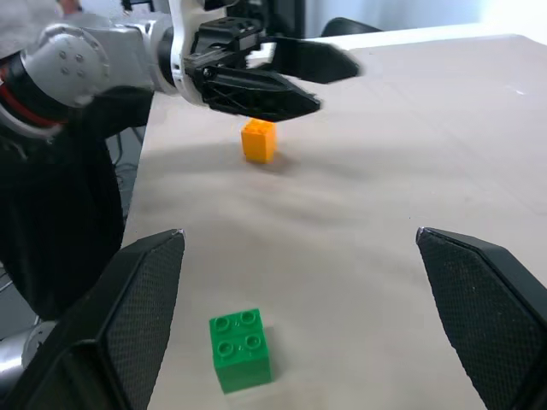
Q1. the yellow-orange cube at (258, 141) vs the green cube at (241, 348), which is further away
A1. The yellow-orange cube.

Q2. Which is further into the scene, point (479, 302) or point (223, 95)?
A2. Point (223, 95) sits farther back.

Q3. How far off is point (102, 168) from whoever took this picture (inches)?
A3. Point (102, 168) sits about 33.0 in away.

